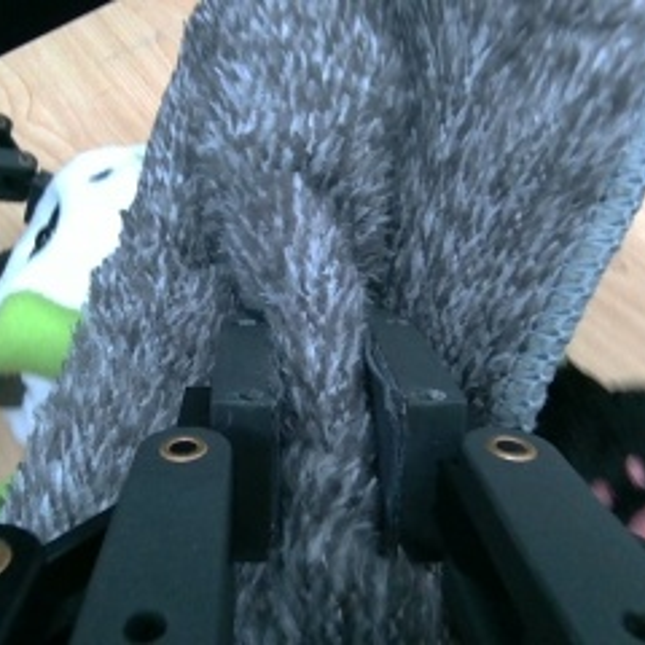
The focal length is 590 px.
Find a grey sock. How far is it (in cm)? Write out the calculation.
Location: (396, 162)
Edges: (141, 182), (555, 370)
Apparent size = √((555 − 141)² + (370 − 182)²) = 455 px
Actual size ≈ 8.8 cm
Depth = focal length × actual size / apparent size = 590 × 8.8 / 455 = 11.4 cm
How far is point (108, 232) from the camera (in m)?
0.163
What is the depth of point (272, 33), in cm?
11.4
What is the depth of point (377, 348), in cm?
9.0
